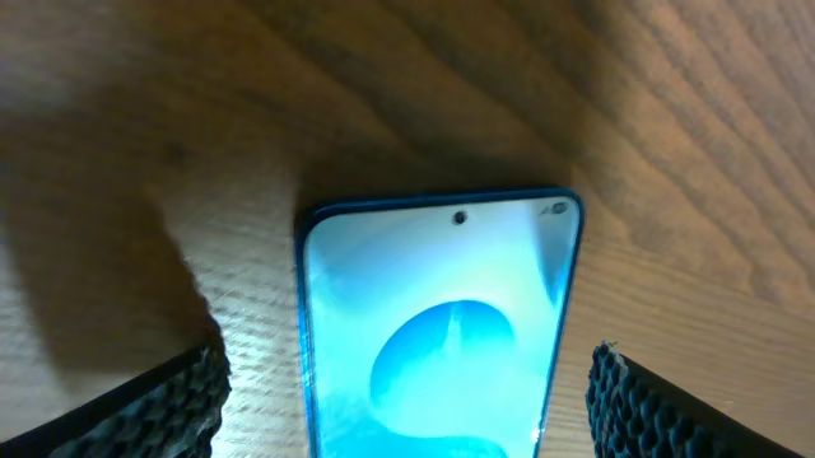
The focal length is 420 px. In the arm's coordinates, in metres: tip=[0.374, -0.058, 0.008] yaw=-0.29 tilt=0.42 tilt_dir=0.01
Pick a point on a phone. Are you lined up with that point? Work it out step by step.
Phone: at (434, 274)
Spot straight below the gripper: (391, 351)
Offset right in the picture ≈ 0.011 m
Offset up in the picture ≈ 0.020 m
Picture right, in the arm's axes = (cos(yaw), sin(yaw)) = (cos(-0.29), sin(-0.29)) = (0.958, -0.286)
Picture up, in the arm's axes = (-sin(yaw), cos(yaw)) = (0.286, 0.958)
Move = offset right · picture right + offset up · picture up = 0.011 · (0.958, -0.286) + 0.020 · (0.286, 0.958) = (0.016, 0.016) m
Goal = tip + move = (0.374, -0.058) + (0.016, 0.016) = (0.390, -0.042) m
Distance to move = √(0.016² + 0.016²) = 0.023 m
Lined up (within 0.02 m)? 0.023 ≥ 0.02, so no
